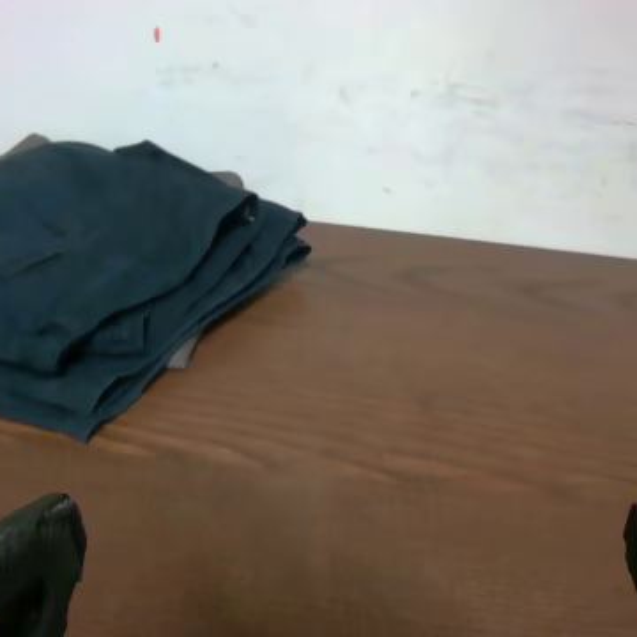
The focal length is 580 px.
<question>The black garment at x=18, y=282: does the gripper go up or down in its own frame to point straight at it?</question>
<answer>Down.</answer>
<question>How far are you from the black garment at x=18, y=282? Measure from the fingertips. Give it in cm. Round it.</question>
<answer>35 cm.</answer>
